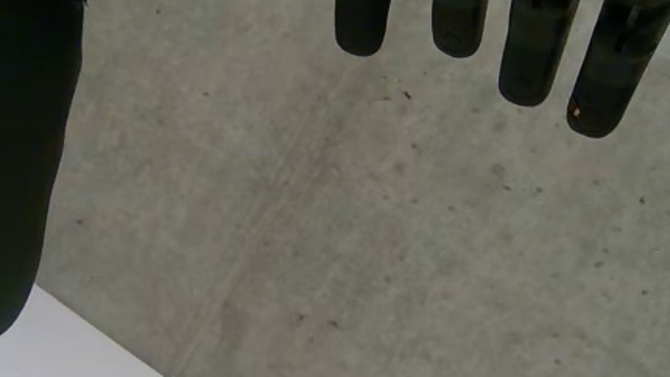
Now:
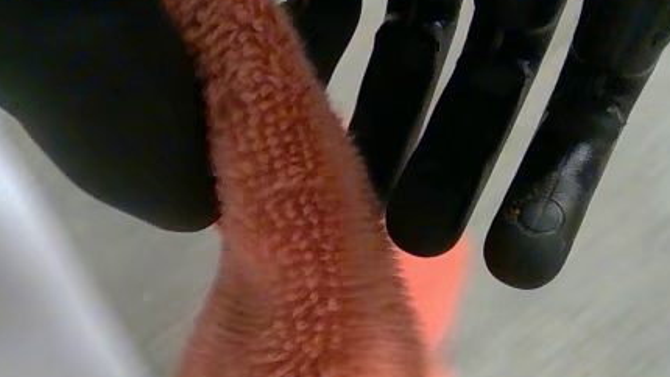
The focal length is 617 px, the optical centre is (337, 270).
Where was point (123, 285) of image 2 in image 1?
[145, 307]
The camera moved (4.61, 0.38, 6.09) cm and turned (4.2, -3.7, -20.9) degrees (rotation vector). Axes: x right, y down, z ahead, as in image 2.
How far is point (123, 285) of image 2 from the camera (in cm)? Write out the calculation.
Match in image 1: (145, 307)
Lens distortion: small
Without the rotation = (145, 307) rotated by (-4.2, 3.7, 20.9) degrees = (178, 288)
Disparity in x = 178 - 123 = 55 px
Pixels from centre = 178 - 337 = -159 px
Depth = (focal length * move right - pixels from centre * move ahead) / disparity = (617 * 4.61 - (-159) * 6.09) / 55 = (2844.37 - (-968.31)) / 55 = 3812.68 / 55 = 69.3 cm
